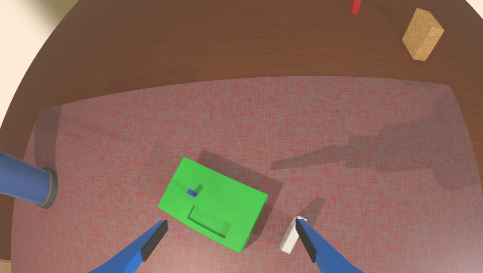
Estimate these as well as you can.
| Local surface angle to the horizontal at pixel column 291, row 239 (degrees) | 1 |
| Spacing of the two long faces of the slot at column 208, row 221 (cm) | 2 |
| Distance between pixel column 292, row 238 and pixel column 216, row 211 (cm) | 9 |
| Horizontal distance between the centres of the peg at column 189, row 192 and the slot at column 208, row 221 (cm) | 4 |
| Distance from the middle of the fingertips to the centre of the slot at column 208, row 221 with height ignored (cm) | 4 |
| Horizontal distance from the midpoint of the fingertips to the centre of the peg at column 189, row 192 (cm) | 7 |
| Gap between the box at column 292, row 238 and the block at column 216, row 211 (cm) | 4 |
